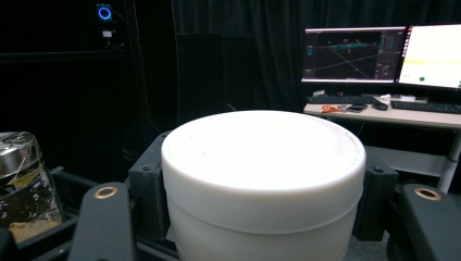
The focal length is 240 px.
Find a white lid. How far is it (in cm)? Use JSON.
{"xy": [263, 158], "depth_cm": 6.6}
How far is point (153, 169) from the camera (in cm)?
7.5
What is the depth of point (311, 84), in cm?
165.9
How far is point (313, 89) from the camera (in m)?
1.667
